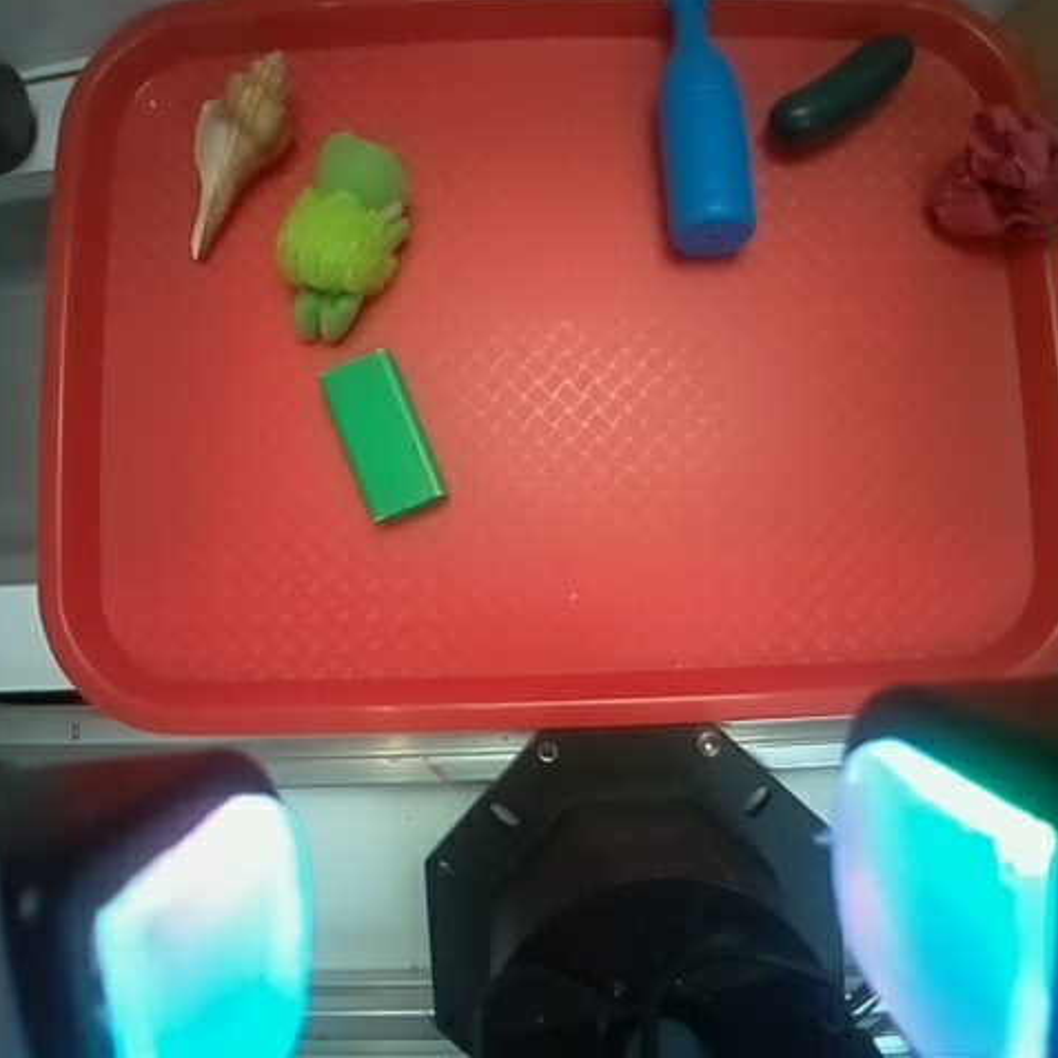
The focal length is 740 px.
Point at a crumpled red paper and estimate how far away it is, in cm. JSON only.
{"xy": [1003, 178], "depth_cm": 26.4}
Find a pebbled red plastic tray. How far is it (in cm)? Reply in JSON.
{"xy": [573, 637], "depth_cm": 28.7}
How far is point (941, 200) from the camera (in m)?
0.289
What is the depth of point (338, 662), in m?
0.283
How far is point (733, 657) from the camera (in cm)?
28.8
